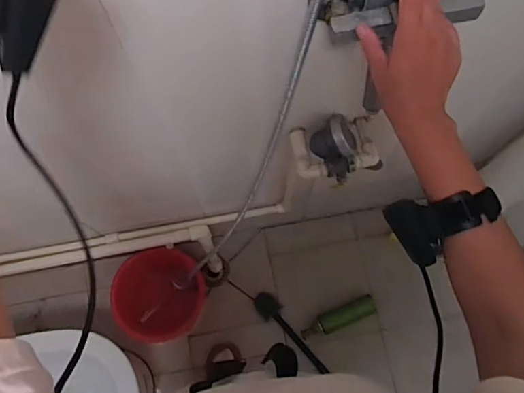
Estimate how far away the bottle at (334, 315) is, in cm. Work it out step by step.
Endpoints: (301, 334), (374, 302)
Actual span ≈ 26.3 cm
Span in the image = √((374 - 301)² + (334 - 302)²) = 80 px
Focal length ≈ 480 px
Depth = focal length × actual span / span in the image = 480 × 26.3 / 80 = 157.8 cm
